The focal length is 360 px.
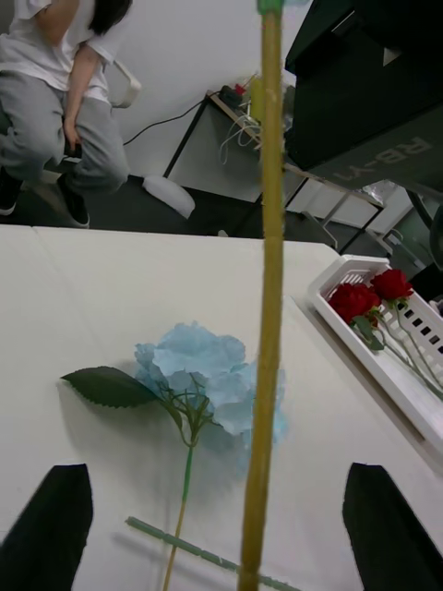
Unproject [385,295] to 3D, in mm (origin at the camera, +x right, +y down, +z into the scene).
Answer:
(385, -2, 838)

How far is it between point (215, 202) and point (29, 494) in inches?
118.87

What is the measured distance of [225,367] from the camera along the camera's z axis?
1.031ft

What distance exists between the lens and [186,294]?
1.732ft

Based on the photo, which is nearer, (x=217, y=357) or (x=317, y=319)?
(x=217, y=357)

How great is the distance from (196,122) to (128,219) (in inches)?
33.27

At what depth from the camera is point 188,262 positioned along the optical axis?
59.3cm

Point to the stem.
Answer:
(268, 277)

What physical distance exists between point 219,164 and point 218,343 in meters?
2.755

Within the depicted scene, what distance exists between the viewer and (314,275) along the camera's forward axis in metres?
0.867

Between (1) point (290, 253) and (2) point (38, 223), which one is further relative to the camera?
(2) point (38, 223)

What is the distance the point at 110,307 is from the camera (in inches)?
16.72

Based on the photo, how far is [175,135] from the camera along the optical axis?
7.891ft

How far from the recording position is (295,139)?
12.6cm

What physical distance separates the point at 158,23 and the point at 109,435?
2.148 m

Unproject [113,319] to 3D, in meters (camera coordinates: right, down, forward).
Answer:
(-0.122, 0.027, 0.414)

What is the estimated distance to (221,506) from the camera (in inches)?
12.77

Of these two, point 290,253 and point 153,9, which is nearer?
point 290,253
